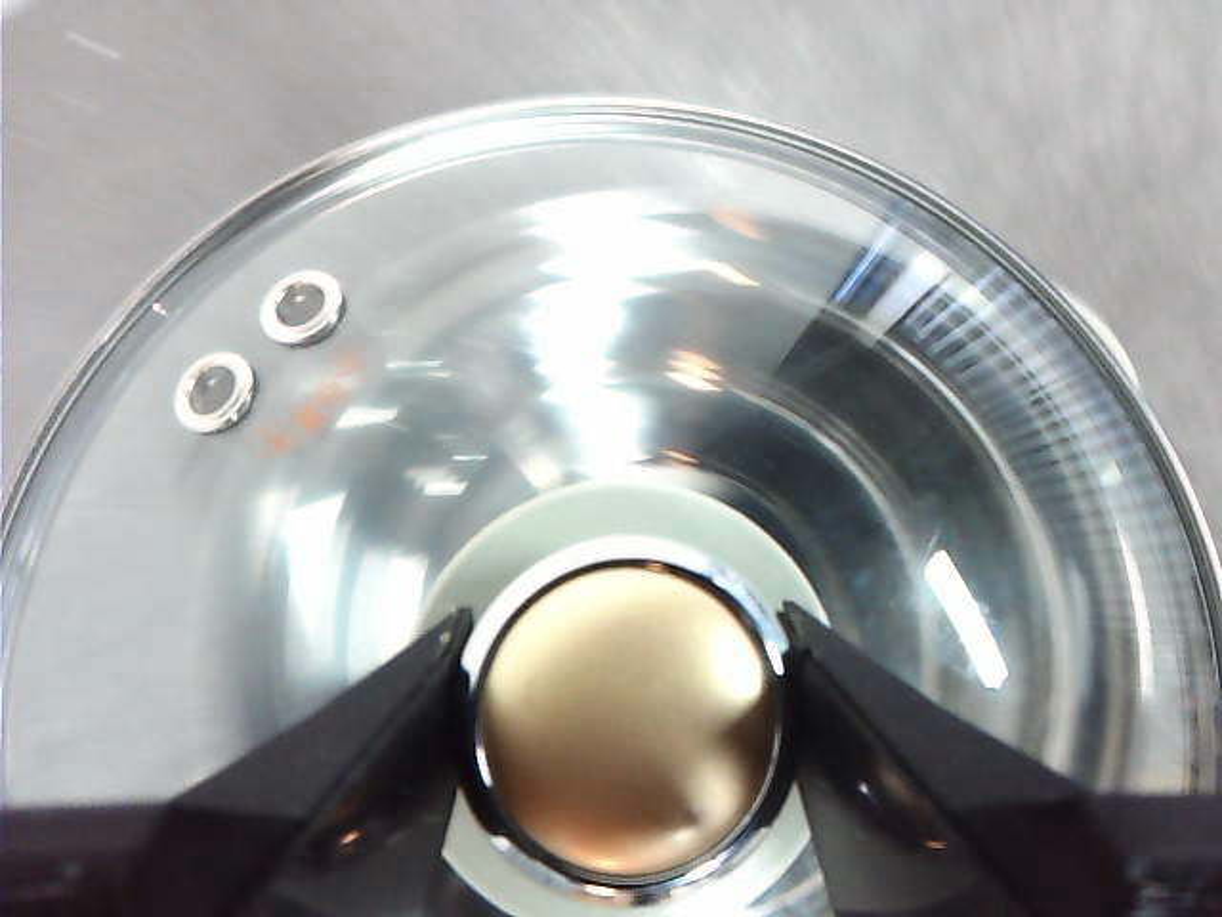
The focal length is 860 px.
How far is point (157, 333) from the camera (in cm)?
16.3
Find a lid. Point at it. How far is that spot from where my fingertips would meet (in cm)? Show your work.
Where the fingertips would meet: at (624, 634), depth ≈ 13.3 cm
Lid: at (510, 333), depth ≈ 17.9 cm
Forward = object depth - fingertip depth = 17.9 - 13.3 = 4.6 cm
Right of the fingertips ≈ -2.4 cm
Down from the fingertips ≈ -5.3 cm
Distance = √(forward² + right² + down²) = √(4.6² + (-2.4)² + (-5.3)²) = 7.4 cm
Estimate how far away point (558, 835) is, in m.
0.101
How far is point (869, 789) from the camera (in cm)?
9.0
